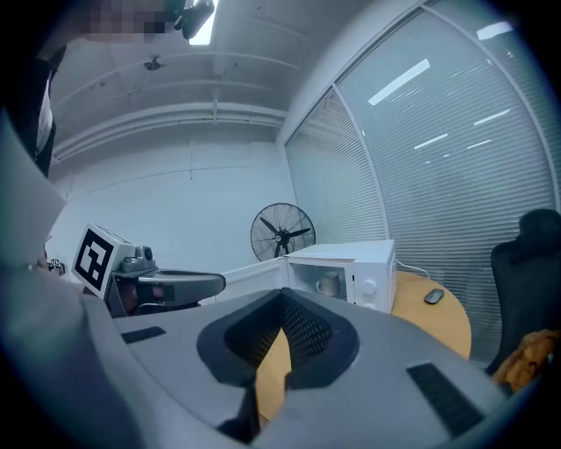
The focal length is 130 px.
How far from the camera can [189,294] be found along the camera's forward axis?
0.415 ft

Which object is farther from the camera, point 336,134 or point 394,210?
point 336,134

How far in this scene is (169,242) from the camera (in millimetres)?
1330

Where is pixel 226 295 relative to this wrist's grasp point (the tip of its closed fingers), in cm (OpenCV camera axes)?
(-20.9, 22.9, 35.9)

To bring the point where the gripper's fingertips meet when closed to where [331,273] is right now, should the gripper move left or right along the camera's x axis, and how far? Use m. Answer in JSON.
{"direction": "right", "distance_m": 0.239}

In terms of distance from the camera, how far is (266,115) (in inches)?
62.75

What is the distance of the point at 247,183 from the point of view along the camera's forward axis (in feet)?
5.95

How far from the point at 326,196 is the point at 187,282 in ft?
4.38

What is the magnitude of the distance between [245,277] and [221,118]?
1967 millimetres

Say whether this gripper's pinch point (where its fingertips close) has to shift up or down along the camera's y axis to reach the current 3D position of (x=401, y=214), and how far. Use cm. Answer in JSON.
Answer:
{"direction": "up", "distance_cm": 11.7}

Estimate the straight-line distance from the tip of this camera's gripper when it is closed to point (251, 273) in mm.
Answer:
458

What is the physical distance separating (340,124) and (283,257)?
1.21 metres

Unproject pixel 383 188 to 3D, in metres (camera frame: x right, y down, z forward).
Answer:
(0.697, -0.248, 0.762)

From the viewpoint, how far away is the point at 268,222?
1.52 m

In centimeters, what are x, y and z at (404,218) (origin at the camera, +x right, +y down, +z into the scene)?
(77.6, -3.5, 66.0)

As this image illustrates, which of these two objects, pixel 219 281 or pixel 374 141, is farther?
pixel 374 141

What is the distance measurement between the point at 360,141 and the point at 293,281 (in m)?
1.09

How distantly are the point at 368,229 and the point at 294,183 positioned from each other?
1.17 m

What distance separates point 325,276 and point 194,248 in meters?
1.55

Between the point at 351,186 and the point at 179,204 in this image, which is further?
the point at 179,204

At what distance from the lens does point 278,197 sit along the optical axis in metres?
1.93

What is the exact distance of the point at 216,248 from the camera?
1552 millimetres

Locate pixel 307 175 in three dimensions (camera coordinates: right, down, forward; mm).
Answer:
(305, -576, 1507)

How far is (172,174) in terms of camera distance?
1.42 m

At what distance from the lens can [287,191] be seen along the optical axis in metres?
1.91

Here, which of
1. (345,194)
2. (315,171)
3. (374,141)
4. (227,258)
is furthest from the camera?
(227,258)

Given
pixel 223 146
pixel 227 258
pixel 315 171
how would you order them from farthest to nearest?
pixel 223 146 > pixel 227 258 > pixel 315 171
